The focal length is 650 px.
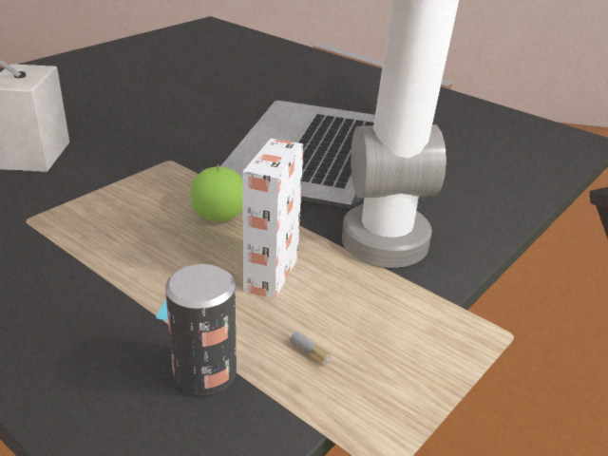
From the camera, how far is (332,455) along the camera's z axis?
1.693 m

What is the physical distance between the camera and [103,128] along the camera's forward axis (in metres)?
1.170

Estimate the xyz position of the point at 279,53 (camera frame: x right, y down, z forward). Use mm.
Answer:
(-59, -421, 1563)

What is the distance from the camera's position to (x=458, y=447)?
1731 mm

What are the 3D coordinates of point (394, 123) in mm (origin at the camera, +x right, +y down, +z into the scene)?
(107, -122, 760)

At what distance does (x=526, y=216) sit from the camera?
3.223ft

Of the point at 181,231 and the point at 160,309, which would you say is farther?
the point at 181,231

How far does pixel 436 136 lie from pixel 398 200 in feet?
0.305

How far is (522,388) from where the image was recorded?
75.68 inches

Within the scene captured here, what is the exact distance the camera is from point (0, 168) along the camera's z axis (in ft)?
3.363

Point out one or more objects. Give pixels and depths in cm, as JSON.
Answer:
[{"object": "box", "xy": [271, 216], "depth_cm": 72.6}, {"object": "can", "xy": [202, 328], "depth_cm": 60.4}, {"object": "battery", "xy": [311, 348], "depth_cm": 70.3}]

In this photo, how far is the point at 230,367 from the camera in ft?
2.148

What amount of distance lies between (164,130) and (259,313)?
1.752 ft

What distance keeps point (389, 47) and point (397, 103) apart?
0.064m

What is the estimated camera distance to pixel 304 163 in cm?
106.2

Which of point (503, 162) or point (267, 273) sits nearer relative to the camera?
point (267, 273)

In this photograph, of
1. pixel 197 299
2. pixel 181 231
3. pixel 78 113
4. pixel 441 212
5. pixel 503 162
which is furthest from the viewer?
pixel 78 113

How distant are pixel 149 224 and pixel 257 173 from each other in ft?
0.904
